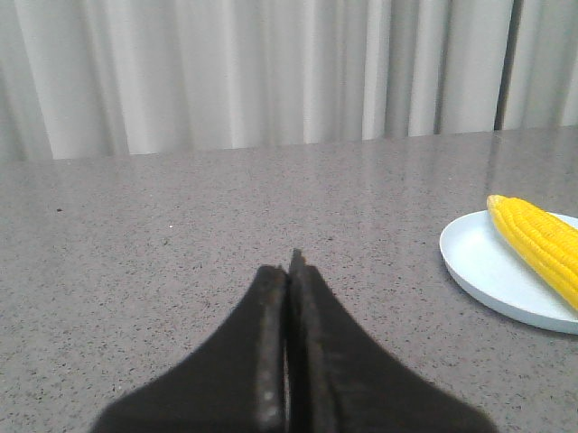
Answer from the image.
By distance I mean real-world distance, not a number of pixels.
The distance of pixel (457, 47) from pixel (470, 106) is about 11.0 centimetres.
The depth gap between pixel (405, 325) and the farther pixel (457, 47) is 41.6 centimetres.
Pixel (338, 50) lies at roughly 74.4 centimetres from the camera.
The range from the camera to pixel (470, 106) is 81.1 centimetres.
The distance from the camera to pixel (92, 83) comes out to 72.5 centimetres.
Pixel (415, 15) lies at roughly 73.2 centimetres from the camera.
